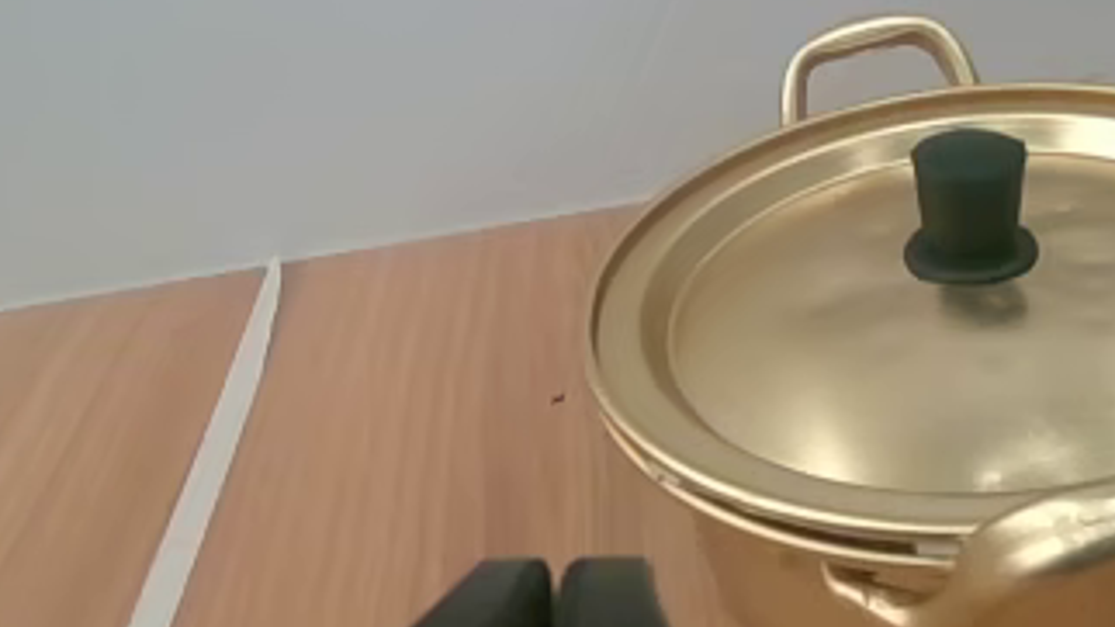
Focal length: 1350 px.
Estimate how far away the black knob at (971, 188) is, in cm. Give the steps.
Physical size ≈ 3.2 cm
Opposite edges: (971, 129), (971, 285)
Apparent size = 285 − 129 = 156 px
Depth = focal length × physical size / apparent size = 1350 × 3.2 / 156 = 27.7 cm
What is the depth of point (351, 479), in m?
0.381
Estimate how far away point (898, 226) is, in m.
0.302
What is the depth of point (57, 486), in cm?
40.0
